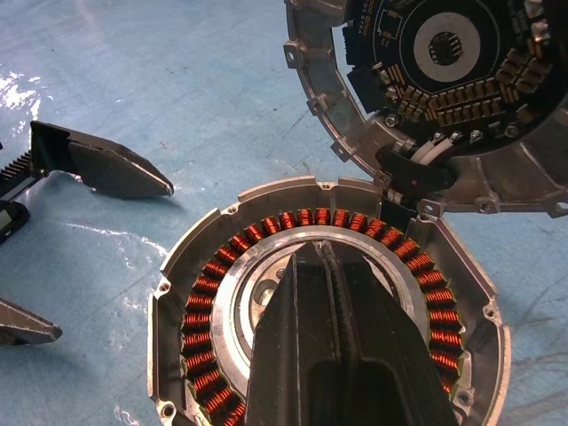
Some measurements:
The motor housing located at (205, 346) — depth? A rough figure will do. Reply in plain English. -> About 10 centimetres.
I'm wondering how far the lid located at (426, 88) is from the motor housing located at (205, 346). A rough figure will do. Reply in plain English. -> It comes to 9 centimetres.
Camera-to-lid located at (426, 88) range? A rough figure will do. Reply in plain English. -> 9 centimetres.
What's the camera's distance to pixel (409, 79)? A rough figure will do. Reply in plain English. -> Roughly 9 centimetres from the viewpoint.
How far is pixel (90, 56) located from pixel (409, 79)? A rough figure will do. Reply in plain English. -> About 32 centimetres apart.
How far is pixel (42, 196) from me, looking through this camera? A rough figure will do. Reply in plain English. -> Around 19 centimetres.
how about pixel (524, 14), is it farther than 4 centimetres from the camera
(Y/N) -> Y
